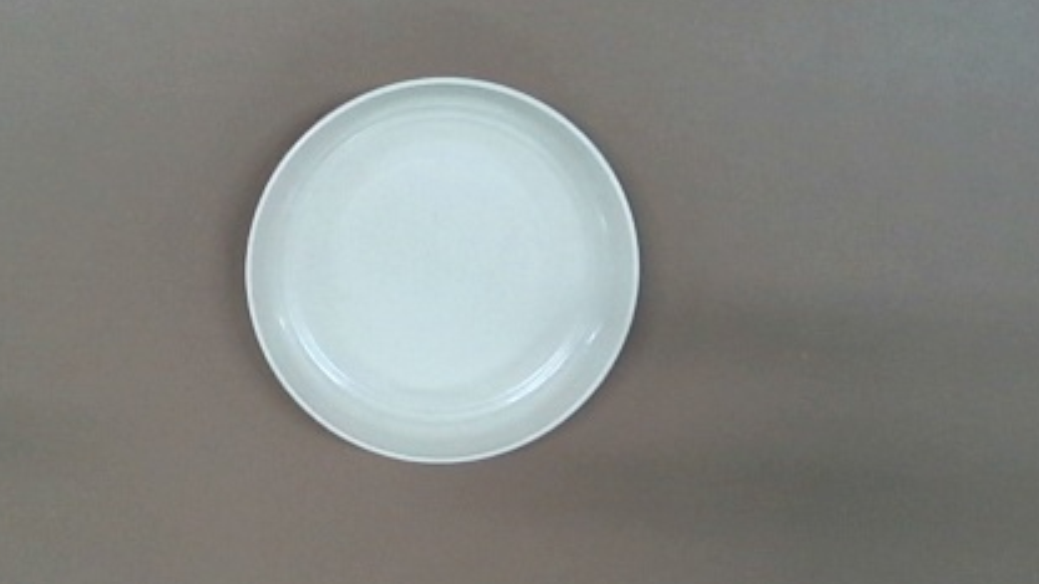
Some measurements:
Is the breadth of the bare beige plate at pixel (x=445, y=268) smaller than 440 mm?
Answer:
yep
